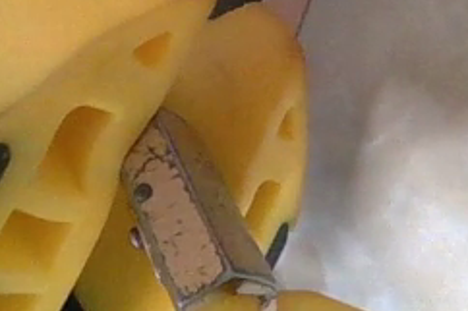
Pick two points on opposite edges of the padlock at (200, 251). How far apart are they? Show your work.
True span ≈ 1.3 cm
Edges: (157, 276), (246, 226)
Span in the image = sqrt((246 - 157)^2 + (276 - 226)^2) = 102 px
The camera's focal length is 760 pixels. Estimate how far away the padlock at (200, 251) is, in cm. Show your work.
Distance from the camera = focal length * true span / span in the image = 760 * 1.3 / 102 = 9.7 cm
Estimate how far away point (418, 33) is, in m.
0.131
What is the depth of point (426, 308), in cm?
13.4
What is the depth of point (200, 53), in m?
0.115
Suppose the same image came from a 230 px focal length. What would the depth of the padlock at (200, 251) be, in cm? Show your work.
Distance from the camera = focal length * true span / span in the image = 230 * 1.3 / 102 = 2.9 cm
